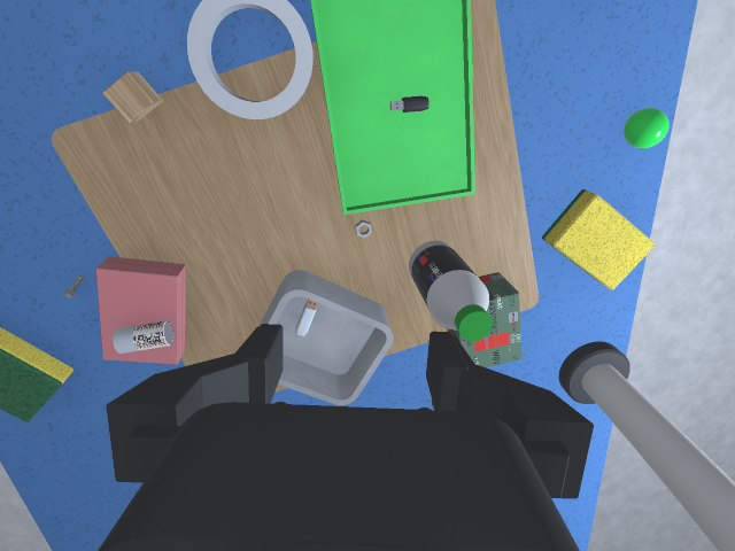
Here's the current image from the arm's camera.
The fingertips would draw level with the tray at (384, 71) after a forward move of 12 inches.
In the pointing direction, the distance still to close between the jaws and the plug at (306, 317) is 12 inches.
The sideways correction needed to align the end effector with the bottle at (451, 290) is 3 inches to the right.
The nut at (363, 233) lies ahead of the gripper tips, along the gripper axis, by 12 inches.
Relative to my fingers, the bin at (329, 338) is on my left.
